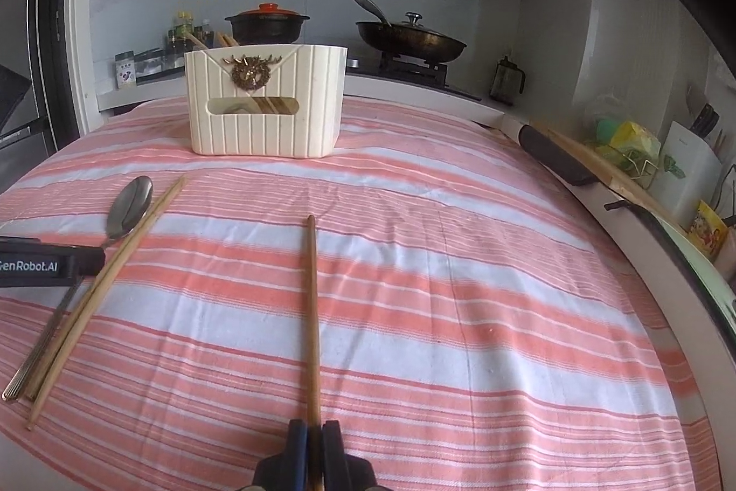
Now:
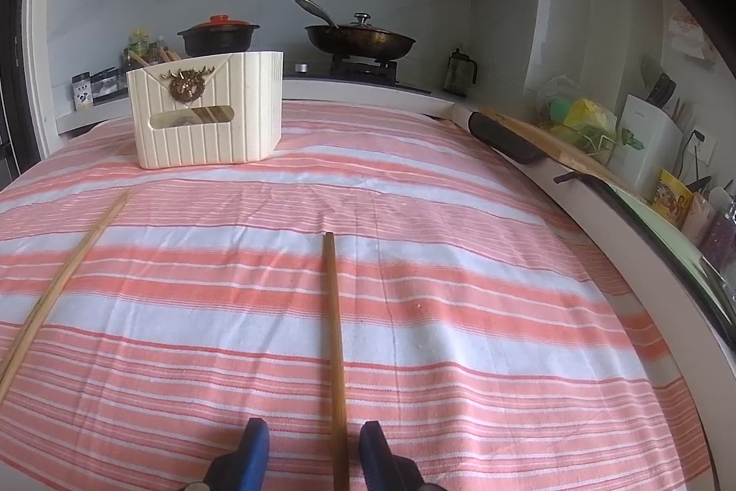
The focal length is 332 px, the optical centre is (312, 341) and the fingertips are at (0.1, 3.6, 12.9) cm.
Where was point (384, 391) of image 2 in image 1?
[461, 415]
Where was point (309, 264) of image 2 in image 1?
[384, 276]
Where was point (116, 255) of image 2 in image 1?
[175, 246]
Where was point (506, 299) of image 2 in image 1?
[564, 329]
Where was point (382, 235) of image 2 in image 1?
[451, 251]
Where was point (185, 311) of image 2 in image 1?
[258, 316]
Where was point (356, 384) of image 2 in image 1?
[436, 407]
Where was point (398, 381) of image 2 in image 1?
[473, 406]
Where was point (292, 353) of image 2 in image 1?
[375, 372]
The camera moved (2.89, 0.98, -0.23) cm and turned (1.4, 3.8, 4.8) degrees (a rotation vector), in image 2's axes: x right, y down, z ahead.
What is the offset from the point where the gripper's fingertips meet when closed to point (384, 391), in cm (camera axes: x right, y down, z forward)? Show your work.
Match in image 1: (461, 415)
Lens distortion: too large to triangulate
Estimated depth ≈ 14.1 cm
Right of the camera ≈ 3.2 cm
Down from the camera ≈ 2.2 cm
Offset = (right, down, depth) - fingertips = (3.2, 2.2, 14.1) - (0.1, 3.6, 12.9) = (3.1, -1.4, 1.2) cm
Between the fingers? no
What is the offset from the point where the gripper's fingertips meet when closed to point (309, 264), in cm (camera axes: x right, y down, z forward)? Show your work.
Match in image 1: (384, 276)
Lens distortion: small
Corrected for the turn = (384, 276) rotated by (-1.4, -3.8, -4.8) degrees = (356, 280)
Disparity in x = 356 - 309 = 47 px
Pixels from centre = 356 - 312 = 44 px
Depth = (focal length × move right - pixels from centre × move ahead) / disparity = (332 × 2.89 - 44 × (-0.23)) / 47 = (959.48 - (-10.12)) / 47 = 969.6 / 47 = 20.6 cm
Right of the camera = (x - centre x) × depth / focal length = (309 - 312) × 20.6 / 332 = -0.2 cm
Down from the camera = (y - centre y) × depth / focal length = (264 - 341) × 20.6 / 332 = -4.8 cm
Offset = (right, down, depth) - fingertips = (-0.2, -4.8, 20.6) - (0.1, 3.6, 12.9) = (-0.3, -8.4, 7.7) cm
Between the fingers? no
